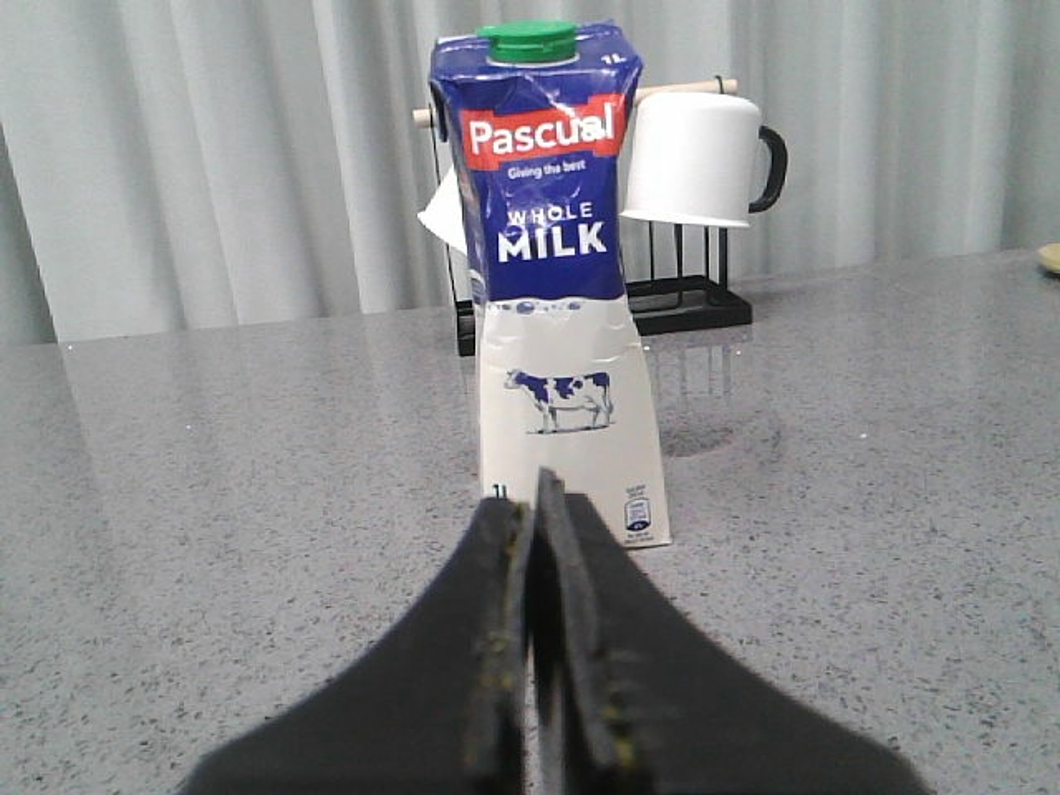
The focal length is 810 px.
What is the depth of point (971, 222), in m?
0.777
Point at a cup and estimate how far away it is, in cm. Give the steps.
Position in the image: (693, 139)
Edges: (701, 224), (715, 94)
Size in pixels = sqrt((715 - 701)^2 + (224 - 94)^2) = 131 px
Actual size ≈ 8.4 cm
Distance from the camera = focal length * actual size / size in pixels = 810 * 8.4 / 131 = 51.9 cm
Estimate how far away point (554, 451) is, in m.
0.300
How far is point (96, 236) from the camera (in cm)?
71.5
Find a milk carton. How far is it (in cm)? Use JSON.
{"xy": [532, 95], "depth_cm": 26.8}
